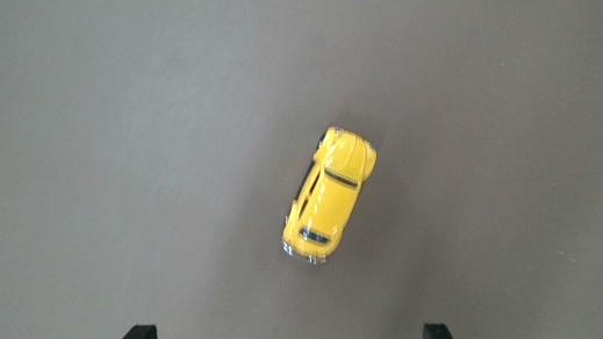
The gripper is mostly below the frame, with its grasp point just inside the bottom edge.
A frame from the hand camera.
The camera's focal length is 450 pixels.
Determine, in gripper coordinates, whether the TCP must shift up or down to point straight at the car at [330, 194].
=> Up.
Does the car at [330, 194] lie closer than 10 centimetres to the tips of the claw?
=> No.
